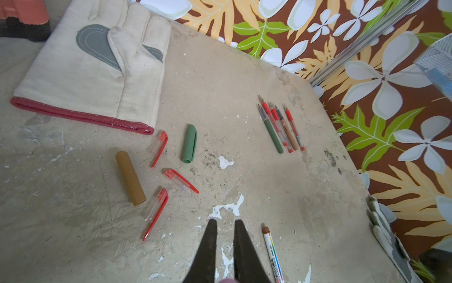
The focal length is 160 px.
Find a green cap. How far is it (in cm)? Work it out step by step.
Position in the image: (189, 147)
Opposite edges: (186, 163), (192, 124)
Span in the image = √((192 − 186)² + (163 − 124)²) = 39 px
True span ≈ 5.8 cm
Distance from the camera = focal length × true span / span in the image = 160 × 5.8 / 39 = 23.8 cm
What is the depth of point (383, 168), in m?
0.548
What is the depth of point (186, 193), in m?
0.210
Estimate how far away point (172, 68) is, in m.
0.294
